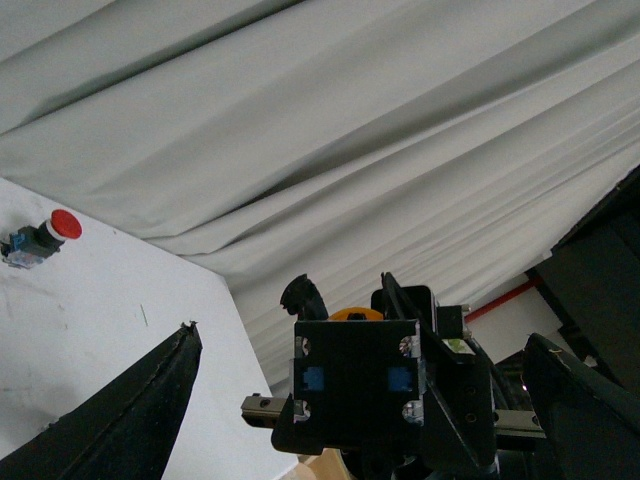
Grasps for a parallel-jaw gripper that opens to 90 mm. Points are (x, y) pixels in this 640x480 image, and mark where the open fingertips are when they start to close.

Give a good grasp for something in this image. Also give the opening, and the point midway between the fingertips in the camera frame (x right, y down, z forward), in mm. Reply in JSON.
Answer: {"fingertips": [[25, 222], [65, 247]], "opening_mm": 51, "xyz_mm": [-307, -11, 442]}

